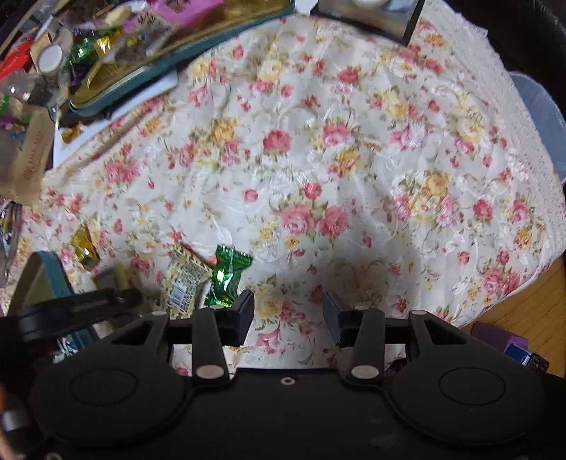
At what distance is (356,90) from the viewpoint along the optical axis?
22.8 centimetres

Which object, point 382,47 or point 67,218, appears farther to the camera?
point 67,218

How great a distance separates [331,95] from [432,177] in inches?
4.87

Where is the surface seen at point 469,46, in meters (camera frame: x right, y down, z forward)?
(0.229, -0.237, 0.212)

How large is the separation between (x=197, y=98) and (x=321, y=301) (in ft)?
0.772

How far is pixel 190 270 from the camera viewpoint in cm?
22.0

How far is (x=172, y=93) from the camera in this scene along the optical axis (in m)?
0.240

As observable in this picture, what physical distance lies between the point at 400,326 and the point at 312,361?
6.18 inches

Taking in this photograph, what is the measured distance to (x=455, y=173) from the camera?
0.212m

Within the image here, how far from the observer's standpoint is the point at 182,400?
44mm

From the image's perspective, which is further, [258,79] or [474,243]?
[258,79]

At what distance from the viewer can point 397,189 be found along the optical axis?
0.219 m

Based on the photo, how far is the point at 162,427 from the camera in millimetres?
36

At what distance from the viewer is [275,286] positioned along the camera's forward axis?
8.82 inches

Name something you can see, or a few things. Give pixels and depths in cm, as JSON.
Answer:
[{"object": "green candy", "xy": [228, 272], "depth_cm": 22.4}]

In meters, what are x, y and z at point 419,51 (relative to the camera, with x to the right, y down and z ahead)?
(0.149, -0.208, 0.223)

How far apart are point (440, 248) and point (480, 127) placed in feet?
0.455
